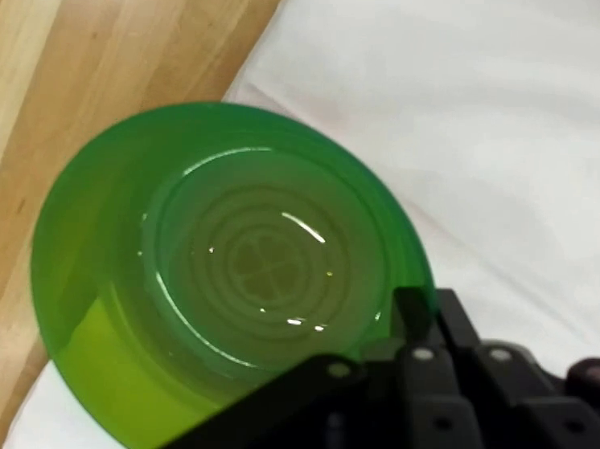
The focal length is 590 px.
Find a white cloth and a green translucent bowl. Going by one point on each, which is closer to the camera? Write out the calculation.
White cloth: pixel (589, 117), depth ≈ 25.8 cm
Green translucent bowl: pixel (228, 248), depth ≈ 20.2 cm
Comparison: 20.2 < 25.8
Closer: green translucent bowl
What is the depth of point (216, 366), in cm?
20.5
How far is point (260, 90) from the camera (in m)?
0.27
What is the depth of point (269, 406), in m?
0.11
